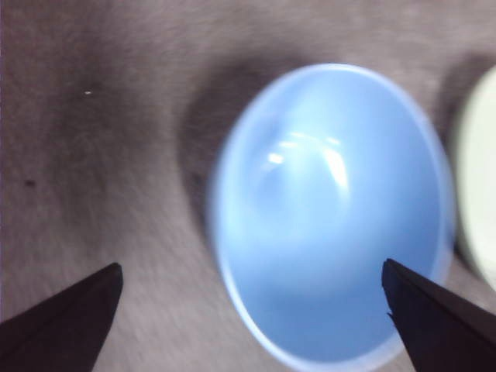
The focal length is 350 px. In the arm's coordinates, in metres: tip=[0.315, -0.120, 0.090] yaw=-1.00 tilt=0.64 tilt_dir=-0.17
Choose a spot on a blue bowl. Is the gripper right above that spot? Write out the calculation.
Blue bowl: pixel (331, 184)
Spot straight below the gripper: (197, 254)
Offset right in the image: about 0.083 m
Offset up in the image: about 0.040 m
Image right, in the arm's axes = (cos(yaw), sin(yaw)) = (cos(-1.00), sin(-1.00)) = (0.540, -0.841)
Image up, in the arm's axes = (-sin(yaw), cos(yaw)) = (0.841, 0.540)
Move = offset right * image right + offset up * image up = 0.083 * (0.540, -0.841) + 0.040 * (0.841, 0.540) = (0.078, -0.048) m
Target = tip + move = (0.315, -0.120) + (0.078, -0.048) = (0.393, -0.168) m
Length of the move = sqrt(0.078^2 + (-0.048)^2) = 0.092 m
Lined up (within 0.02 m)? 0.092 >= 0.02, so no
